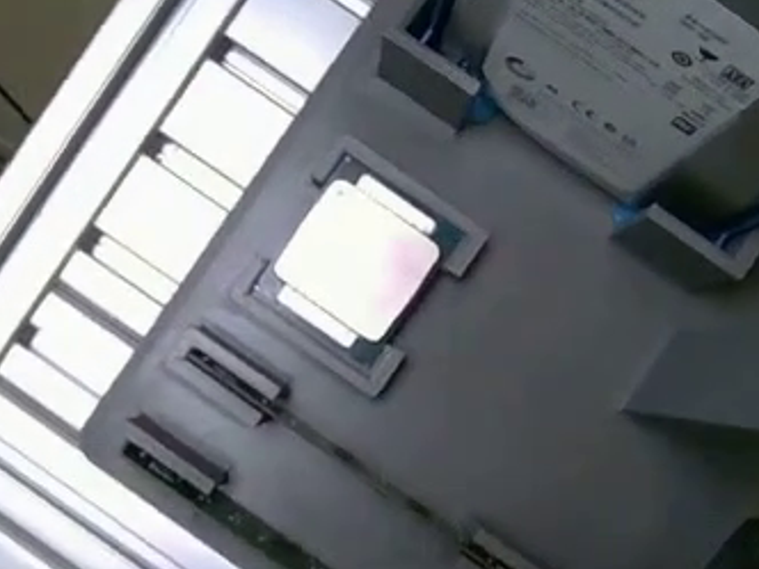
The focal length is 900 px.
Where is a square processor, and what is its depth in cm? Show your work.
Pixel: (360, 259)
Edges: (306, 215), (416, 293)
Span in the image = √((416 - 306)² + (293 - 215)²) = 135 px
Physical span ≈ 4.3 cm
Distance = focal length · physical span / span in the image = 900 · 4.3 / 135 = 28.7 cm
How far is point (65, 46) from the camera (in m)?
1.13
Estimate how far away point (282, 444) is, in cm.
30.1
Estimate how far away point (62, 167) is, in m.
0.32
